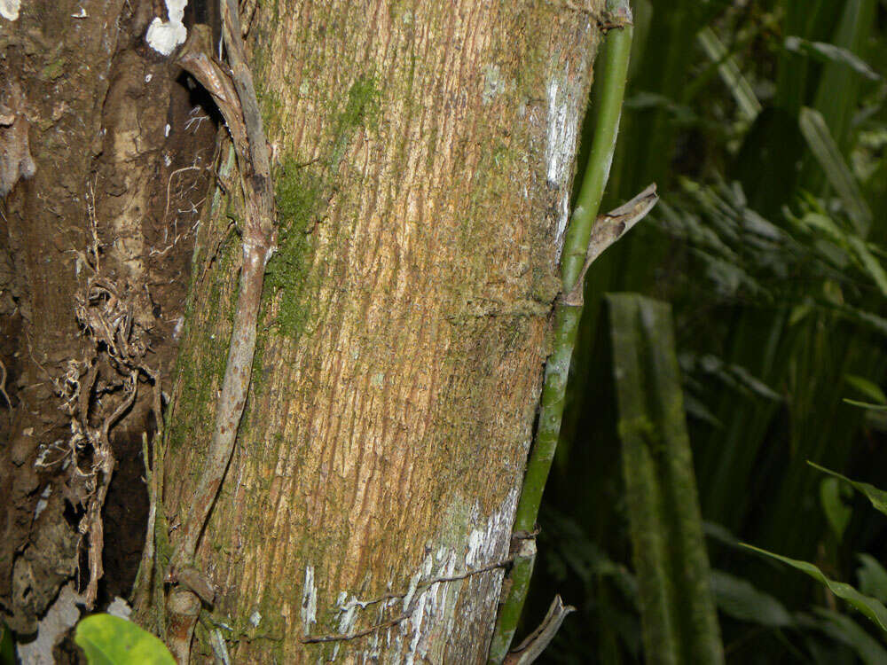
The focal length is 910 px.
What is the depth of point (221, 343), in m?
0.445
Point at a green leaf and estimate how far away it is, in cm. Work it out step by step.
Position in the image: (835, 167)
Opposite edges: (804, 107), (867, 230)
Apparent size = √((867 − 804)² + (230 − 107)²) = 138 px
Physical size ≈ 14.0 cm
Distance = focal length × physical size ÷ apparent size = 910 × 14.0 ÷ 138 = 92.3 cm
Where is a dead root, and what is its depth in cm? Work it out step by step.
Position in the image: (99, 395)
Opposite edges: (85, 601), (92, 193)
Apparent size = √((92 − 85)² + (601 − 193)²) = 408 px
Physical size ≈ 21.4 cm
Distance = focal length × physical size ÷ apparent size = 910 × 21.4 ÷ 408 = 47.7 cm
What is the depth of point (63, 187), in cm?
46.3
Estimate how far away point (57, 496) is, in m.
0.491
